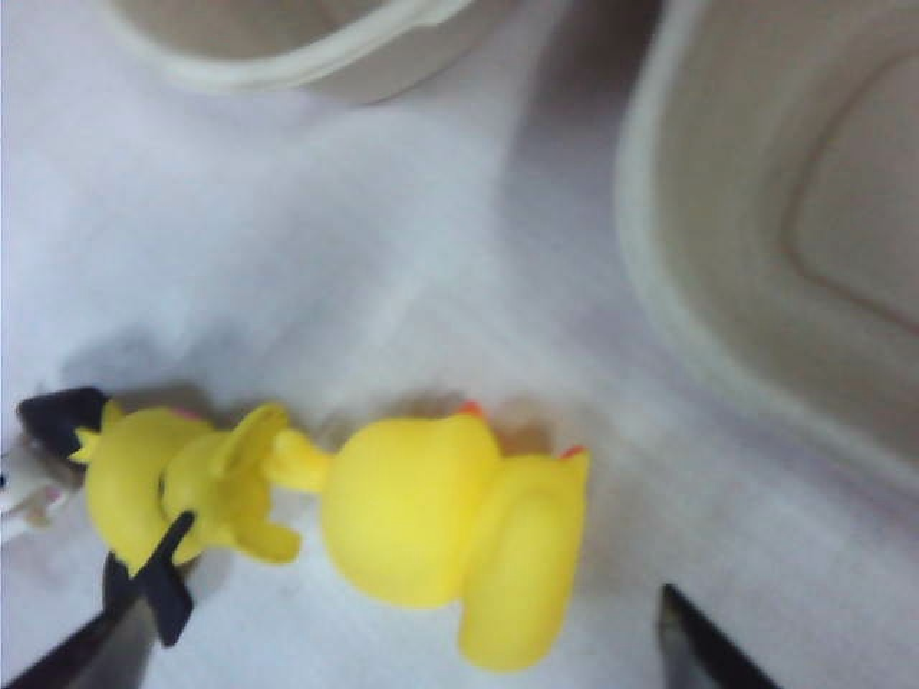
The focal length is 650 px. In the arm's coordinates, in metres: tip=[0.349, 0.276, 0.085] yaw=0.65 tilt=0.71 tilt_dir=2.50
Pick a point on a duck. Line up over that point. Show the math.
Duck: at (445, 540)
Where the gripper would land: (444, 568)
Offset right in the image ~ 0.000 m
Offset up in the image ~ 0.005 m
Image right, in the arm's axes = (cos(yaw), sin(yaw)) = (cos(0.65), sin(0.65)) = (0.796, 0.605)
Image up, in the arm's axes = (-sin(yaw), cos(yaw)) = (-0.605, 0.796)
Move = offset right * image right + offset up * image up = 0.000 * (0.796, 0.605) + 0.005 * (-0.605, 0.796) = (-0.003, 0.004) m
New position = tip + move = (0.349, 0.276) + (-0.003, 0.004) = (0.346, 0.280) m
Distance to move = sqrt((-0.003)**2 + 0.004**2) = 0.005 m
Lined up to begin with (within 0.02 m)? 0.005 < 0.02, so yes
